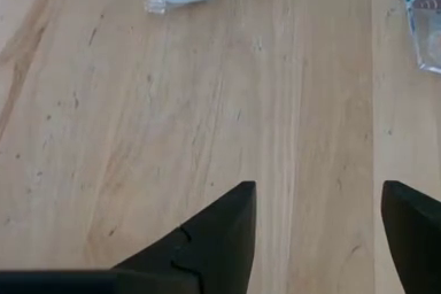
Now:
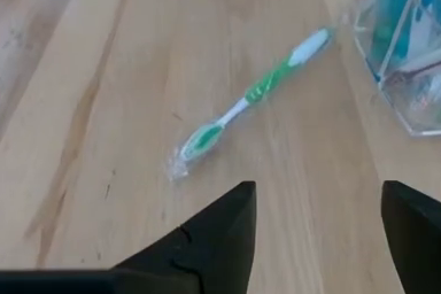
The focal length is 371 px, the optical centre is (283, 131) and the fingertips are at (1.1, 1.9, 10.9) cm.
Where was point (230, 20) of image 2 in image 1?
out of view
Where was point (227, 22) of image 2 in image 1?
out of view
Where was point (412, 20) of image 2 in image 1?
out of view
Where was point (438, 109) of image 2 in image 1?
out of view
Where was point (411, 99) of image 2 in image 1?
[434, 30]
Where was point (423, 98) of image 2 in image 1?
out of view
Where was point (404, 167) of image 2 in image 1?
[400, 95]
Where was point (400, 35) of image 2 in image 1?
out of view
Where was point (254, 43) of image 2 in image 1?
out of view
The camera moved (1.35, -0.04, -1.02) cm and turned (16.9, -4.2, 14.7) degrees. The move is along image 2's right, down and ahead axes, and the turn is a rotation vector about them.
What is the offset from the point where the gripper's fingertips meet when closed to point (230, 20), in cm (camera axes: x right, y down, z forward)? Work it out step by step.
Same point in image 1: out of view, so can't triangulate
Depth by eye ≈ 33.2 cm
Right of the camera = (x - centre x) · depth / focal length = (230 - 283) · 33.2 / 371 = -4.7 cm
Down from the camera = (y - centre y) · depth / focal length = (20 - 131) · 33.2 / 371 = -9.9 cm
Offset = (right, down, depth) - fingertips = (-4.7, -9.9, 33.2) - (1.1, 1.9, 10.9) = (-5.8, -11.8, 22.3) cm
Would closing now pinch that exact spot? no
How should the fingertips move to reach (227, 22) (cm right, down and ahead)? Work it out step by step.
Same point in image 1: out of view, so can't triangulate
Depth by eye ≈ 33.0 cm
Right of the camera = (x - centre x) · depth / focal length = (227 - 283) · 33.0 / 371 = -5.0 cm
Down from the camera = (y - centre y) · depth / focal length = (22 - 131) · 33.0 / 371 = -9.7 cm
Offset = (right, down, depth) - fingertips = (-5.0, -9.7, 33.0) - (1.1, 1.9, 10.9) = (-6.1, -11.6, 22.1) cm
Would closing now pinch that exact spot? no
